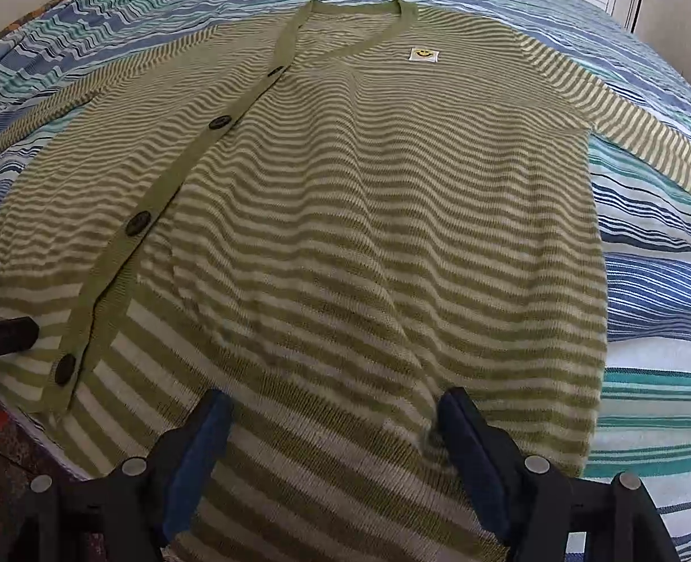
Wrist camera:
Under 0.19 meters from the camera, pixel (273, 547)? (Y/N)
Y
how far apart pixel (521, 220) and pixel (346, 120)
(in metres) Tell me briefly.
The straight-line distance between pixel (521, 220) and pixel (346, 120) is 0.102 meters.
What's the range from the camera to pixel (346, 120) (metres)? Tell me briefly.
From the lens, pixel (346, 120) is about 0.172 meters away.
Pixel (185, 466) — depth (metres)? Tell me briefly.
Relative to the camera, pixel (185, 466) sits at a depth of 0.068 meters.
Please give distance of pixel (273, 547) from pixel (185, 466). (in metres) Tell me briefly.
The actual distance between pixel (273, 547) and pixel (185, 466) is close to 0.040 meters.
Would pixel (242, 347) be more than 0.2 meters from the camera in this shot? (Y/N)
N
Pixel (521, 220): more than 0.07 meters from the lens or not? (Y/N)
Y
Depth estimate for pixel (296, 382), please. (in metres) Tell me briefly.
The depth of pixel (296, 382) is 0.106 meters.
